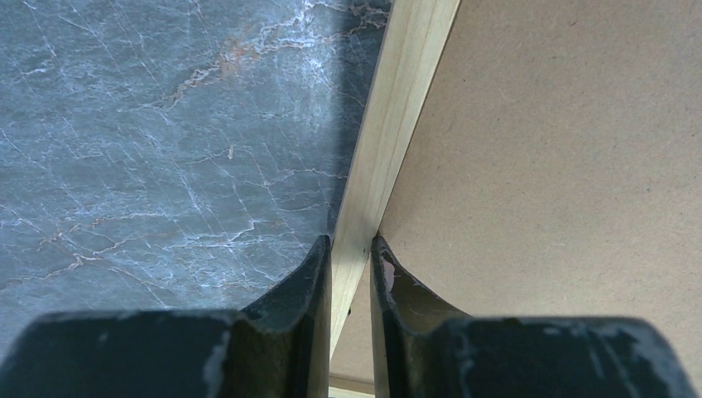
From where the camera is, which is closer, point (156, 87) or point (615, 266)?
point (156, 87)

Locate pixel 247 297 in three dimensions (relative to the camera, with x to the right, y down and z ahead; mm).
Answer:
(-60, 53, 196)

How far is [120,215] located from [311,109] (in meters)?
0.110

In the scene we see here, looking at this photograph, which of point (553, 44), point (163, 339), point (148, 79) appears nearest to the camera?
point (163, 339)

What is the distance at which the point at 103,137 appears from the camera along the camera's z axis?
5.40 inches

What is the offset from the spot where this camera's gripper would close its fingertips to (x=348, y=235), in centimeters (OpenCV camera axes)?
(-0.1, -0.4, -0.8)

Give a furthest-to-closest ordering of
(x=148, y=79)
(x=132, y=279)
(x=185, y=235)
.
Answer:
(x=132, y=279), (x=185, y=235), (x=148, y=79)

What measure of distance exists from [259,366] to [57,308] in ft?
0.842

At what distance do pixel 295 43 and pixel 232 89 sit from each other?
0.091 ft

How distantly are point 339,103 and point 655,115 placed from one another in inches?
3.80

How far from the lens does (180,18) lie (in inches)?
4.22

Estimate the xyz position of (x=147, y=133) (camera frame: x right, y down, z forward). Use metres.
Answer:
(-0.079, -0.025, 0.135)

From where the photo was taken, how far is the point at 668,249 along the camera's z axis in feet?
0.454

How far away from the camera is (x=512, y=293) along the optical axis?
0.536 feet

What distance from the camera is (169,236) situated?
17.0 centimetres

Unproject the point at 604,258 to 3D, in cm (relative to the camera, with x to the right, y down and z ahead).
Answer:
(10.1, 2.4, 14.4)

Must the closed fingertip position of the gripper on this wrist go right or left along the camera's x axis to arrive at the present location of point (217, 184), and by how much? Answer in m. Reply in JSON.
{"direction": "left", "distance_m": 0.056}

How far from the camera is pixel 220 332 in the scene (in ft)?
0.108

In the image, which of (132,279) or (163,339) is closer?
(163,339)

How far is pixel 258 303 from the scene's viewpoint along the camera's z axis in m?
0.082

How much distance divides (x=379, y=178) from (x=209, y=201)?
0.078m

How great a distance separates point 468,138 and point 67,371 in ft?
0.369

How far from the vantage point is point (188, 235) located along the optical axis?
16.9cm

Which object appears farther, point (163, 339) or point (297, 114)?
point (297, 114)

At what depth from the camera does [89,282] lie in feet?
0.658

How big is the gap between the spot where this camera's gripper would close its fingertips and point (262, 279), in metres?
0.063

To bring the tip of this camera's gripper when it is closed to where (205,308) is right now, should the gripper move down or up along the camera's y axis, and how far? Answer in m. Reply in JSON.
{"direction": "down", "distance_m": 0.044}
